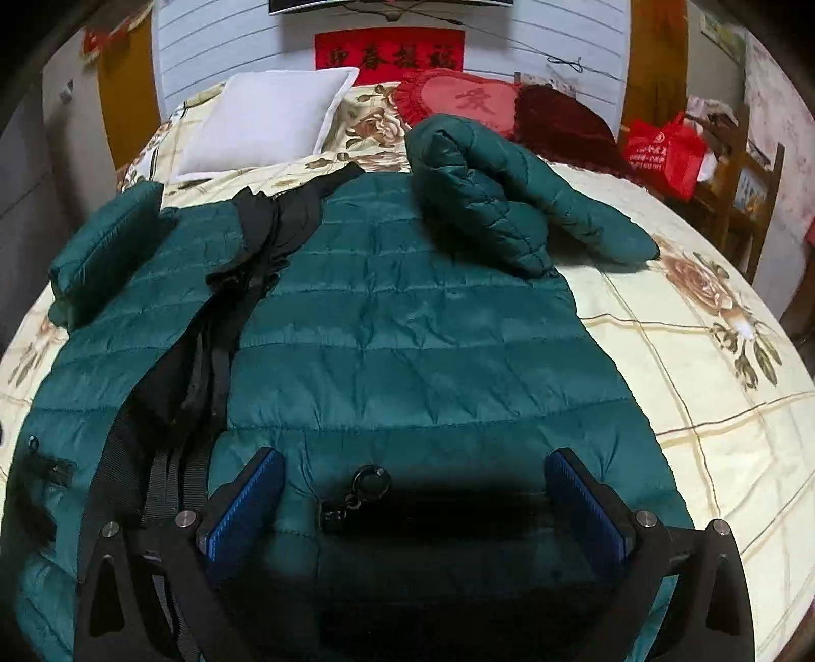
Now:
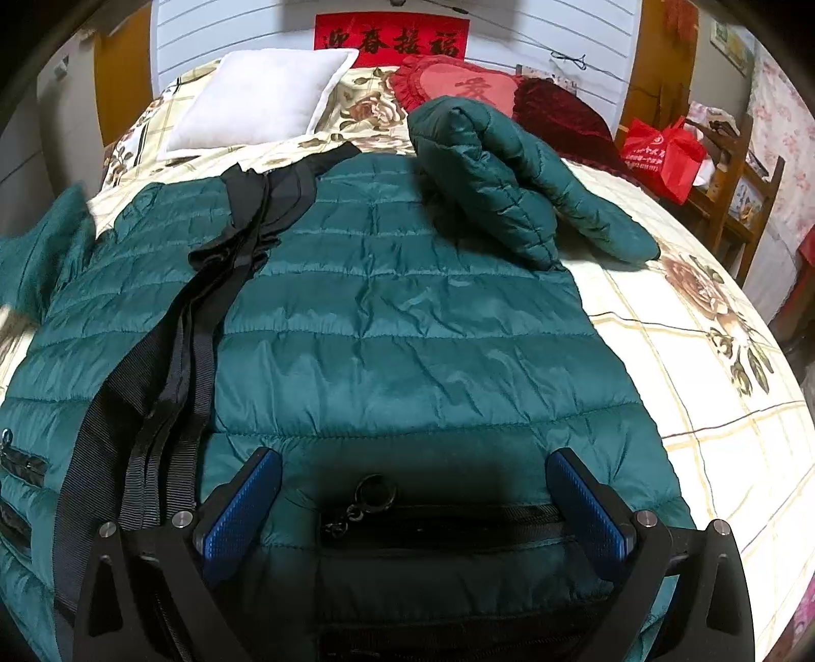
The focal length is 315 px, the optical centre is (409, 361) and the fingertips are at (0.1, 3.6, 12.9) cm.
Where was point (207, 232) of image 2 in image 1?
[222, 255]
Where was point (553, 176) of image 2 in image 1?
[541, 187]
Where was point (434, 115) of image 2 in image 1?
[423, 137]
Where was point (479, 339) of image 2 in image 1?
[471, 348]
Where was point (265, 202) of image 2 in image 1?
[274, 226]
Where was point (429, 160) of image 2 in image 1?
[421, 180]
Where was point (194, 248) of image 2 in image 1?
[211, 270]
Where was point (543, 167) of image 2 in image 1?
[530, 179]
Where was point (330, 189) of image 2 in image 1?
[335, 210]
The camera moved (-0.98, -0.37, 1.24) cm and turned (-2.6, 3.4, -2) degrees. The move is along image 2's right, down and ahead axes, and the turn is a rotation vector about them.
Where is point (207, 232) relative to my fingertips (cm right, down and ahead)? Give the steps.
Match in image 1: (222, 255)
Lens distortion: too large to triangulate
Depth ≈ 19.4 cm
Right of the camera ≈ -15.9 cm
Down from the camera ≈ -10.1 cm
From the fingertips = (right, down, depth) - fingertips = (-15.9, -10.1, 19.4) - (0.1, 3.6, 12.9) = (-16.0, -13.7, 6.5) cm
Is that point where the fingertips would close? no
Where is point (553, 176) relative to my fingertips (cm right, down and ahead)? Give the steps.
Match in image 1: (541, 187)
Lens distortion: too large to triangulate
Depth ≈ 15.9 cm
Right of the camera ≈ 9.1 cm
Down from the camera ≈ -11.7 cm
From the fingertips = (right, down, depth) - fingertips = (9.1, -11.7, 15.9) - (0.1, 3.6, 12.9) = (9.0, -15.3, 3.0) cm
Is that point where the fingertips would close? no
